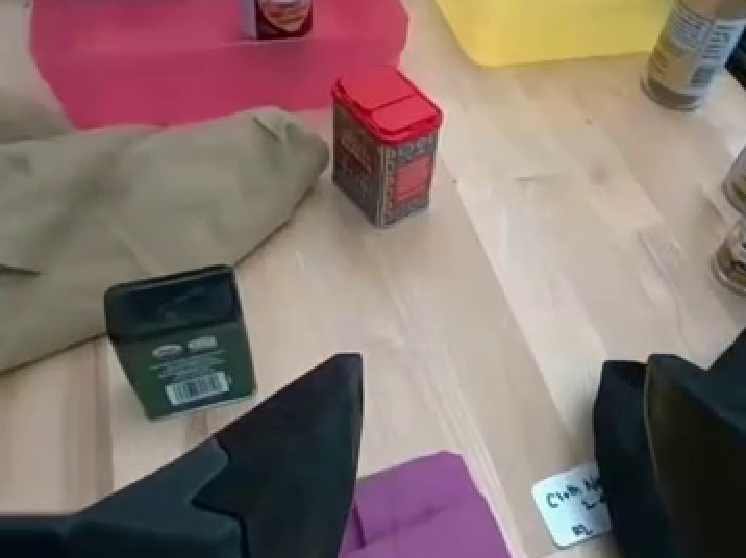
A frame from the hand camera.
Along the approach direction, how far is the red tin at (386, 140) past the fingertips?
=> 29.8cm
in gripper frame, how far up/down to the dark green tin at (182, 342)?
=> down by 8.7cm
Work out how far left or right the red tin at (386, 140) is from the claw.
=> left by 4.2cm
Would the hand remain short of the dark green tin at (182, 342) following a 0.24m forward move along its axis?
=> nope
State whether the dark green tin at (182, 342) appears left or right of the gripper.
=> left
